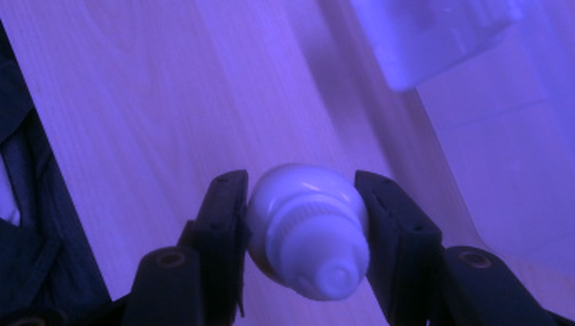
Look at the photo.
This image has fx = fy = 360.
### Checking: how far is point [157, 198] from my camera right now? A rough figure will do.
around 21 cm

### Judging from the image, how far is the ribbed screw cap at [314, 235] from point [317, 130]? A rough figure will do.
around 15 cm

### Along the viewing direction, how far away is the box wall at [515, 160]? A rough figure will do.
around 18 cm

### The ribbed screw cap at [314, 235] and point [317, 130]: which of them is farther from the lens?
point [317, 130]

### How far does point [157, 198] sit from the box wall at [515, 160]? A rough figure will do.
around 19 cm

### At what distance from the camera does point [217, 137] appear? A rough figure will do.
around 21 cm

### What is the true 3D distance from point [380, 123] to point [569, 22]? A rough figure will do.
around 14 cm

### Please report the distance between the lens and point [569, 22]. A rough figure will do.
around 24 cm

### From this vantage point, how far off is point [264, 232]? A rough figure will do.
around 8 cm

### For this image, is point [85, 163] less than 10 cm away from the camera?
no

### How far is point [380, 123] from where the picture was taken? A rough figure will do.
around 22 cm

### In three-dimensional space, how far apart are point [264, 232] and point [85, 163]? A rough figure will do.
around 16 cm

